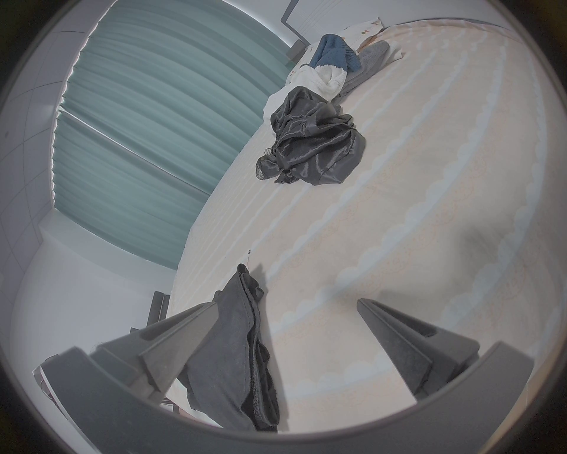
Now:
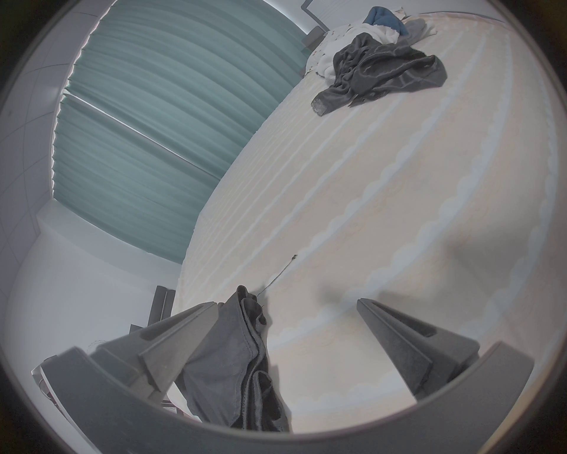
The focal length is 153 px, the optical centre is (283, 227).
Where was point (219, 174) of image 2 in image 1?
[209, 190]
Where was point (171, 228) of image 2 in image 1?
[166, 238]
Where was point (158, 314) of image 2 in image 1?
[156, 317]
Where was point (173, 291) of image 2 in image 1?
[169, 296]
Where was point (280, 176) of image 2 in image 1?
[227, 237]
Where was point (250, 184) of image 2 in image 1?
[216, 228]
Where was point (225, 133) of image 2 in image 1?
[213, 151]
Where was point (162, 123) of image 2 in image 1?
[153, 143]
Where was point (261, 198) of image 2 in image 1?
[216, 251]
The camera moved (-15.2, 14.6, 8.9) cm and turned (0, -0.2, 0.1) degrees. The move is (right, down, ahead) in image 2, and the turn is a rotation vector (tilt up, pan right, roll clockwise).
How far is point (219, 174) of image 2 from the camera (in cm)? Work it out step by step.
Match in image 1: (209, 190)
Lens distortion: too large to triangulate
Depth ~ 155.0 cm
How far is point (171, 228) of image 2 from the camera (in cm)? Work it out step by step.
Match in image 1: (166, 238)
Lens distortion: too large to triangulate
Depth ~ 177.9 cm
